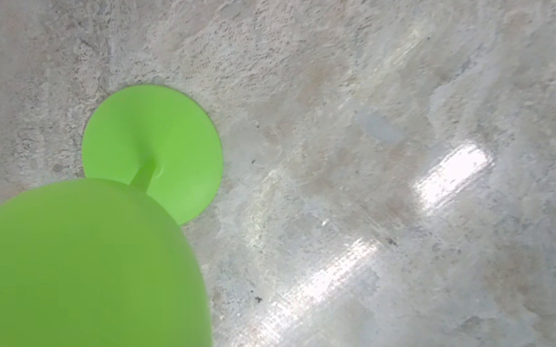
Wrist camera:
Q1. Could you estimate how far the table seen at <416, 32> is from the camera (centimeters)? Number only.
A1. 21

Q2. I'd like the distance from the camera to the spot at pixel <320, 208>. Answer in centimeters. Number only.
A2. 24

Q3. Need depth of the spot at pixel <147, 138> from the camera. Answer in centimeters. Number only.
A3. 22

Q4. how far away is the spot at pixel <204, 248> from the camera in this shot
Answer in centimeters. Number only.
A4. 25

